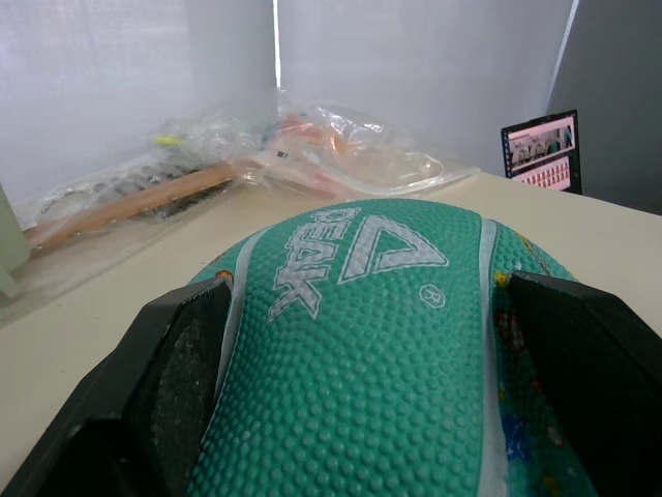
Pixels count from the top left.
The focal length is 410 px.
far object pixel x=254, y=374 vs pixel x=180, y=226	Pixel x=180, y=226.
real distance pixel x=482, y=445 to pixel x=443, y=303	2.8 centimeters.
camera range to pixel x=443, y=303	8.6 centimeters.
3D distance between pixel x=421, y=279 and pixel x=254, y=374	4.1 centimeters.
depth reading for pixel x=421, y=279	8.9 centimeters.
pixel x=464, y=412 range from camera	7.2 centimeters.
est. distance pixel x=464, y=412 to pixel x=180, y=226	38.9 centimeters.
pixel x=482, y=445 camera depth	7.0 centimeters.
